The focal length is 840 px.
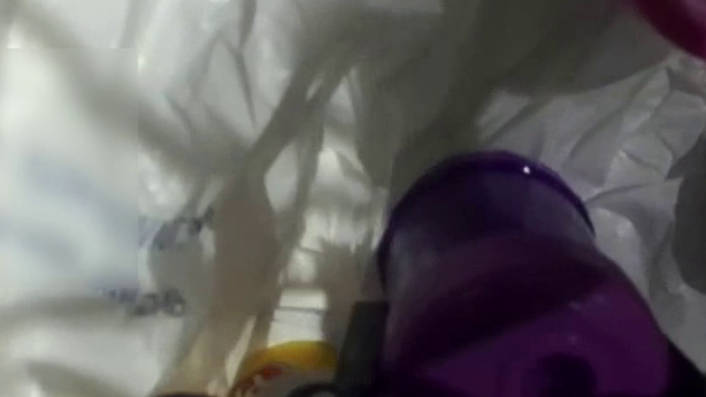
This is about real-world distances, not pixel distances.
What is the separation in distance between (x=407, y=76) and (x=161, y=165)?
0.06 metres

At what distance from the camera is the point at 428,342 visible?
12.9cm

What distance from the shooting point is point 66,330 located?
0.454 feet

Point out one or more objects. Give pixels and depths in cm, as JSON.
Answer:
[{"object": "dark purple cup", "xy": [521, 314], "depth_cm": 12.8}]

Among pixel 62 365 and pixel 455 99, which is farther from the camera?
pixel 455 99

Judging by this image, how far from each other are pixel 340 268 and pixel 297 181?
0.03m

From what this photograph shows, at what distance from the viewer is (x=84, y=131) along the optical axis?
127 millimetres

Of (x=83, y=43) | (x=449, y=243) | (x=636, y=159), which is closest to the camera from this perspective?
(x=83, y=43)

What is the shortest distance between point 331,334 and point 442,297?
6.5 cm

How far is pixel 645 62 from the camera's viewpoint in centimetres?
16.3

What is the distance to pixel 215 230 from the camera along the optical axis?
13.7 cm

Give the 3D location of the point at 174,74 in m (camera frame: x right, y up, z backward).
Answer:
(-0.026, 0.018, -0.123)

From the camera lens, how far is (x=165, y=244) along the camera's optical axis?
13.0 cm

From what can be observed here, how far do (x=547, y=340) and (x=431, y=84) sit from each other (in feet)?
0.19

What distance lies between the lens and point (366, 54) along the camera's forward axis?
15.6cm

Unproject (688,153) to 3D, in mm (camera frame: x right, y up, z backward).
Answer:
(67, 9, -170)

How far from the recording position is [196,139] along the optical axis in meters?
0.13
